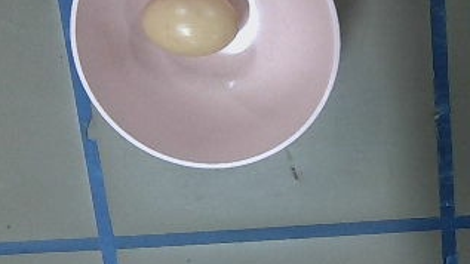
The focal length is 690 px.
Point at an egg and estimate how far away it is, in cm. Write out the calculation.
Position in the image: (187, 20)
Endpoints: (141, 21), (237, 21)
Span in the image = 237 - 141 = 96 px
True span ≈ 5.6 cm
Distance = focal length * true span / span in the image = 690 * 5.6 / 96 = 40.2 cm
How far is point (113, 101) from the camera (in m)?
0.392
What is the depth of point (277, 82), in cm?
43.2
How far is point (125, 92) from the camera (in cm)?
40.4
